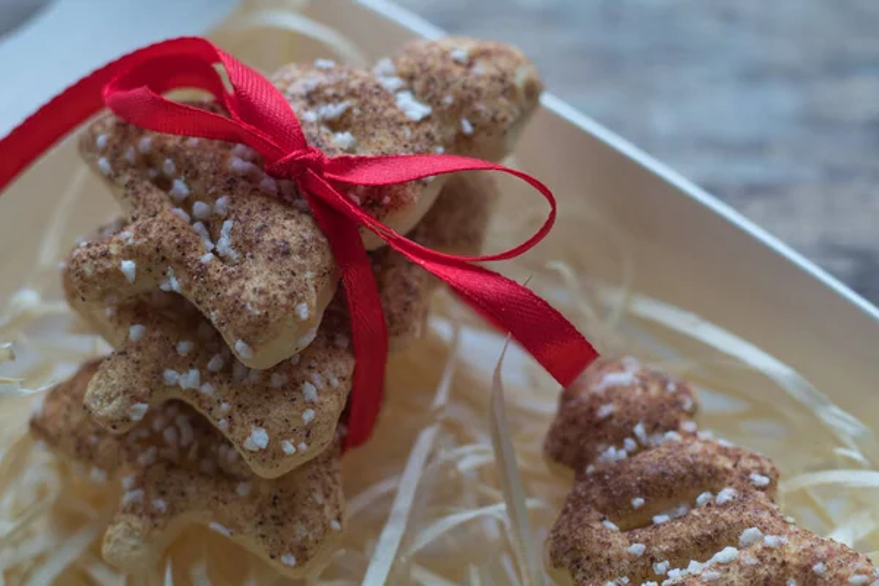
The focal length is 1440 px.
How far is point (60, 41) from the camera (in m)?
0.246
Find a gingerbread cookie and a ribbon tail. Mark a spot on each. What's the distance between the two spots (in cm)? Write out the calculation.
Gingerbread cookie: pixel (254, 211), depth ≈ 18.9 cm
Ribbon tail: pixel (356, 308), depth ≈ 19.4 cm
Offset across the image ≈ 1.8 cm
Depth offset = 19.4 - 18.9 = 0.5 cm
Total distance = √(offset across the image² + depth offset²) = √(1.8² + 0.5²) = 1.9 cm
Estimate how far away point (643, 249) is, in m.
0.247
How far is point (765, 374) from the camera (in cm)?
23.2
